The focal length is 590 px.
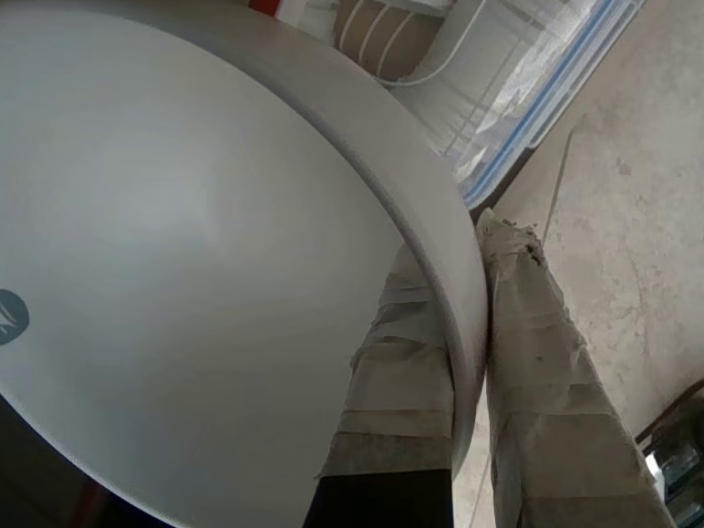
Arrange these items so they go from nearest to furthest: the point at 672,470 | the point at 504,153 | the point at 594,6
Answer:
the point at 594,6 < the point at 504,153 < the point at 672,470

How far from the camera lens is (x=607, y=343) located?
2.306 ft

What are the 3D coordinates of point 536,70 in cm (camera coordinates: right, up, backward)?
(11.3, 11.8, -35.2)

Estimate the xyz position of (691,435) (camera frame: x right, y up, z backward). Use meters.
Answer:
(0.357, -0.180, -0.580)

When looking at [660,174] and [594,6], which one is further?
[660,174]

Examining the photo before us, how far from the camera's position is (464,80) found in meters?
0.380

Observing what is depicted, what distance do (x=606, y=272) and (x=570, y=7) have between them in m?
0.407

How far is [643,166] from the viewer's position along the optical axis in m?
0.607

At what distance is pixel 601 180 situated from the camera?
63.4 cm

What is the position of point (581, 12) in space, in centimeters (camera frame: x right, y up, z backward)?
(13.5, 14.8, -33.6)

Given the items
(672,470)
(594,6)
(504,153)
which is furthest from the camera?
(672,470)

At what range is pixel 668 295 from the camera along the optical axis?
646 millimetres

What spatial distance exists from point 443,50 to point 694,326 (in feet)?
1.563

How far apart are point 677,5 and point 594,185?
0.194m

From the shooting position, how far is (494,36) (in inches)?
14.25

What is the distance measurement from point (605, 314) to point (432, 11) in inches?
18.20

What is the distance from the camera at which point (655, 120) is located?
23.04 inches

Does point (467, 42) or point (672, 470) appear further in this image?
point (672, 470)

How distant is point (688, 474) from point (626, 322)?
194mm

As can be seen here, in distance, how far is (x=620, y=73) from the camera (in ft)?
1.920

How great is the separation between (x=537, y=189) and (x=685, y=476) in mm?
343

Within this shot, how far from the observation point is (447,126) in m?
0.398
